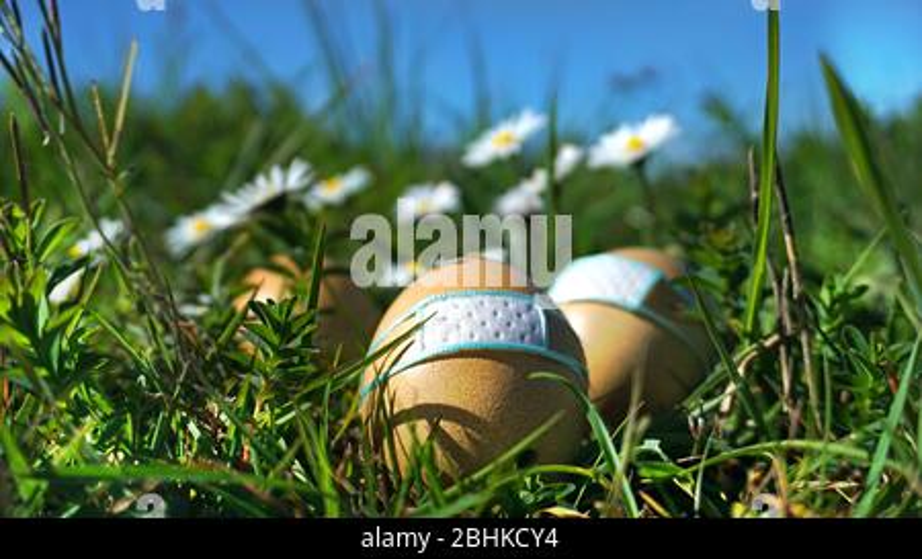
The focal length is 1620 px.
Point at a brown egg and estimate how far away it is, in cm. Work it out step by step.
Location: (472, 375)
Opposite edges: (365, 375), (582, 371)
Size in pixels = sqrt((582 - 365)^2 + (375 - 371)^2) = 217 px
Physical size ≈ 4.3 cm
Depth = focal length * physical size / size in pixels = 1620 * 4.3 / 217 = 32.1 cm
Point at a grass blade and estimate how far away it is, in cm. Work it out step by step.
Location: (767, 175)
Opposite edges: (750, 330), (775, 11)
Size in pixels = sqrt((775 - 750)^2 + (330 - 11)^2) = 320 px
Physical size ≈ 6.0 cm
Depth = focal length * physical size / size in pixels = 1620 * 6.0 / 320 = 30.4 cm
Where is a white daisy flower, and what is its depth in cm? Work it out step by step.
Location: (271, 187)
Opposite edges: (228, 205), (310, 168)
Size in pixels = sqrt((310 - 228)^2 + (205 - 168)^2) = 90 px
Physical size ≈ 2.6 cm
Depth = focal length * physical size / size in pixels = 1620 * 2.6 / 90 = 46.8 cm
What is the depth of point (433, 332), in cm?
32.3
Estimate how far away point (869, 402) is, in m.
0.328
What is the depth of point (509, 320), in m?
0.325
